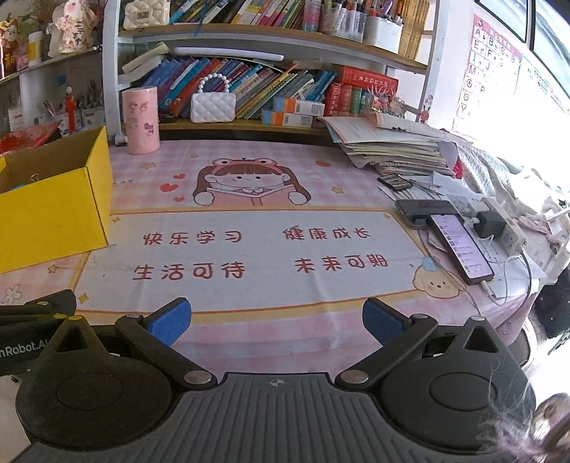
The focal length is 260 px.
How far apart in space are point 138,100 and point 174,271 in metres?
0.450

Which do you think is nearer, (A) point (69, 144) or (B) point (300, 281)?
(B) point (300, 281)

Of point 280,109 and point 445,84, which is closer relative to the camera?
point 280,109

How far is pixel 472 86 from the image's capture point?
2.950ft

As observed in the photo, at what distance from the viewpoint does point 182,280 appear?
0.957ft

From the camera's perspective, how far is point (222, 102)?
660 millimetres

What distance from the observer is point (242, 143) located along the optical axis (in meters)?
0.676

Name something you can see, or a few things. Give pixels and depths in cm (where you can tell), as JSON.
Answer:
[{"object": "phone", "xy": [461, 249], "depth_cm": 37.4}, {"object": "white power strip", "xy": [506, 228]}, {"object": "printed mat", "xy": [249, 249], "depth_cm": 34.8}]

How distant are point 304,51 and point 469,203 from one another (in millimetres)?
688

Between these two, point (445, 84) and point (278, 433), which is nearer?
point (278, 433)

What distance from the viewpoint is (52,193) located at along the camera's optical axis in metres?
0.230

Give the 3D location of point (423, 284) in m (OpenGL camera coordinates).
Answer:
(0.208, -0.067, -0.328)

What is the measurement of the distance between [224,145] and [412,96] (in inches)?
28.58

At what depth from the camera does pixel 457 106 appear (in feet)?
3.172

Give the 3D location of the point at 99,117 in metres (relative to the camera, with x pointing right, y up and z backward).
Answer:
(-0.608, 0.412, -0.708)

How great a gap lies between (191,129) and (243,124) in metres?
0.147

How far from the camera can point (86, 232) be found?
28.5 centimetres

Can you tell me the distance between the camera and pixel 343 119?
0.645 m
